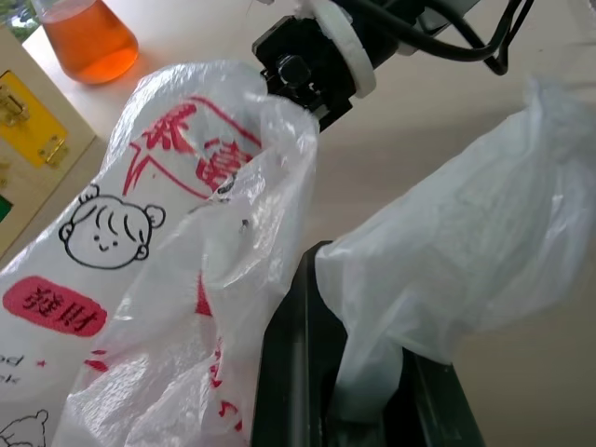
how far past the surface at (275, 238) is the surface at (336, 16), depth-wise
(Unit: millimeters)
Answer: Relative to the camera, the surface at (336, 16) is deeper than the surface at (275, 238) by 81 millimeters.
how far past the surface at (227, 396) is the surface at (548, 75), depth-wise
(Unit: millimeters)
Answer: Relative to the camera, the surface at (548, 75) is deeper than the surface at (227, 396) by 164 millimeters.
how far past the surface at (548, 151) is the surface at (64, 33), depth-wise
(Unit: millimeters)
Answer: Relative to the camera, the surface at (64, 33) is deeper than the surface at (548, 151) by 328 millimeters.
